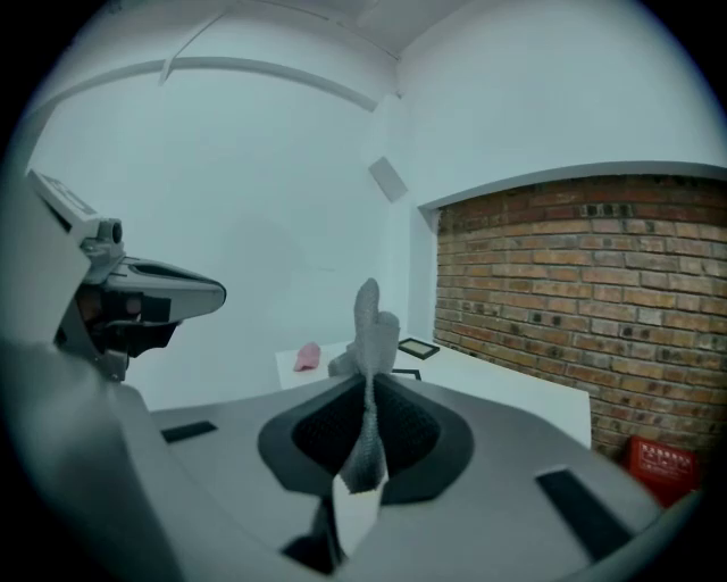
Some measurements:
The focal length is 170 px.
The distance from the camera to the point at column 253, row 385 is 58.7 cm.
Between the point at column 351, row 190 and the point at column 507, row 188, the one that lies farther from the camera is the point at column 351, row 190.
The distance from the camera to the point at column 352, row 264 is 82.0 cm.
From where the picture was taken, the point at column 231, row 372 is about 53.7 cm away.
The point at column 349, row 401 has a depth from the camera of 8.3 cm.
The direct distance between the point at column 349, row 401 and the point at column 352, row 264 works out to 76.2 cm.
From where the picture was taken, the point at column 218, row 269 is about 51.1 cm away.
In the real scene, the point at column 218, row 269 and the point at column 231, row 372 are separated by 40.5 cm, point to point.
